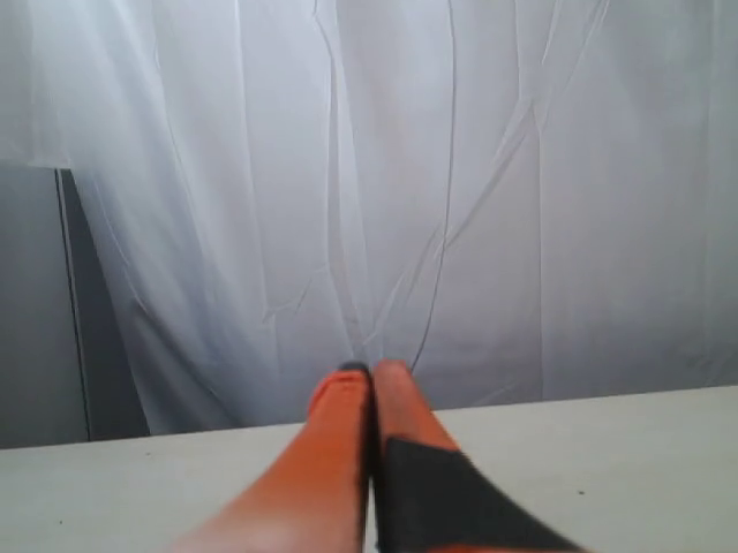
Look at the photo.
Input: Of the curtain @ 462,174 and the table @ 645,451, which sits deeper in the scene?
Output: The curtain.
Input: Which one is less deep in the scene, the spot at 466,123 or the grey panel @ 42,298?
Output: The spot at 466,123.
Input: Pick the nearer of the spot at 514,402 and the spot at 245,442.
Output: The spot at 245,442.
Input: How far off is the spot at 593,480 from whoever took this picture (millimetres)? Say it as you would aloud.
Output: Five hundred sixty-one millimetres.
Input: What's the z-distance of the spot at 559,325 from the camera (millimetres)? Say it as you would aloud.
Output: Eight hundred forty-five millimetres.
